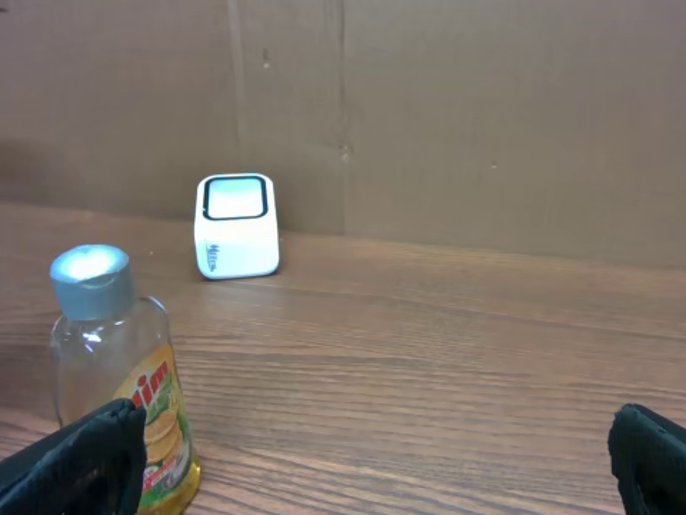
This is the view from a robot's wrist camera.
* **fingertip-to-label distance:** 18 cm
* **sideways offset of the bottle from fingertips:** Left 13 cm
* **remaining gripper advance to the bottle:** 10 cm
